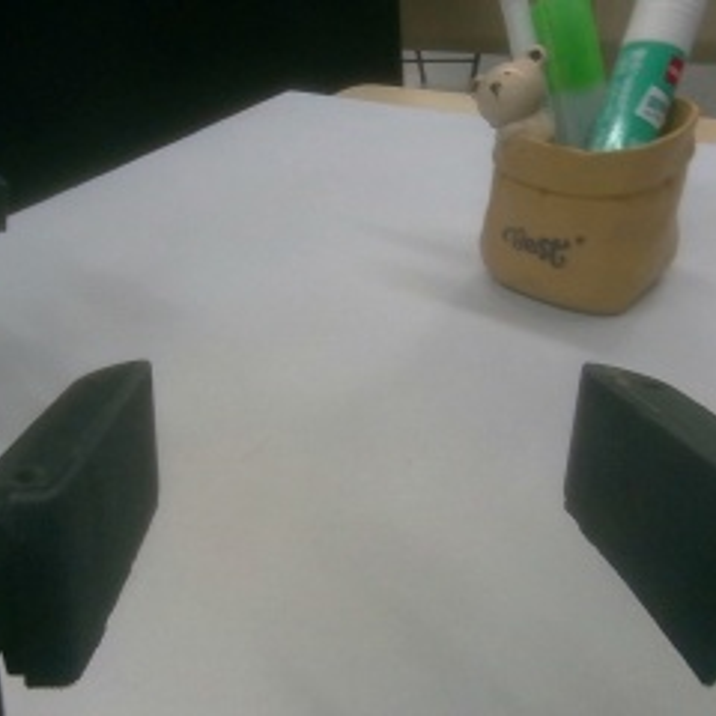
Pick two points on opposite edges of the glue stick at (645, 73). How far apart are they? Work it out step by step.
Real size ≈ 2.4 cm
Edge pixels: (615, 63), (674, 83)
Apparent size = √((674 - 615)² + (83 - 63)²) = 62 px
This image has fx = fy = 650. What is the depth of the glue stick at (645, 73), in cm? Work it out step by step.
Depth = focal length · real size / apparent size = 650 · 2.4 / 62 = 25.2 cm
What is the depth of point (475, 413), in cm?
25.3
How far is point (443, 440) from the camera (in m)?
0.246
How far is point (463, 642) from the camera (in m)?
0.183
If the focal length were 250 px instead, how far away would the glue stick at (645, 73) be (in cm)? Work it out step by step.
Depth = focal length · real size / apparent size = 250 · 2.4 / 62 = 9.7 cm
